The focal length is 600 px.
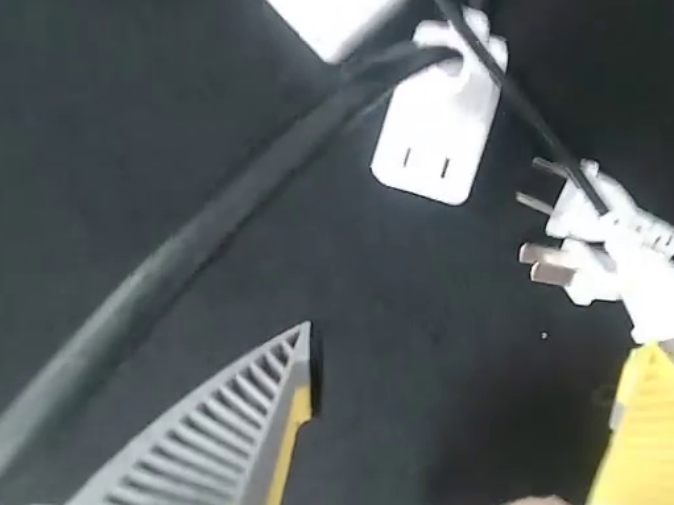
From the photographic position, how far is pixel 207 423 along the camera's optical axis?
0.098 m

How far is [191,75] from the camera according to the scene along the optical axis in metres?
0.200

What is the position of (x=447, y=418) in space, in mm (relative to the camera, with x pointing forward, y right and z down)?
(209, 39, 58)

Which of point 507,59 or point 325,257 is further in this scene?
point 325,257

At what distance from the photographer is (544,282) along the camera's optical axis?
197 mm

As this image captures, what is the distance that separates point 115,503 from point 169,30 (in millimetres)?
160

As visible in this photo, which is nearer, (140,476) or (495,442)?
(140,476)

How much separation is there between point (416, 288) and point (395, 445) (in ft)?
0.188

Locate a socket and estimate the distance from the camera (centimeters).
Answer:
[437, 135], 17.9 centimeters

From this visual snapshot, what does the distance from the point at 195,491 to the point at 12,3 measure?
0.620ft

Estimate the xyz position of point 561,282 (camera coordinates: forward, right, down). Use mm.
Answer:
(194, 73, 10)

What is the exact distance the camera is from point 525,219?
0.638 ft

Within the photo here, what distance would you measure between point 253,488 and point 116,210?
14.4 cm

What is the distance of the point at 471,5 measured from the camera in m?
0.186

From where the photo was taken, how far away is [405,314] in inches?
8.05

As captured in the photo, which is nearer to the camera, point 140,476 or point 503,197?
point 140,476

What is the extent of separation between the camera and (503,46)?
18.3cm

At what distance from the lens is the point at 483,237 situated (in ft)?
0.647
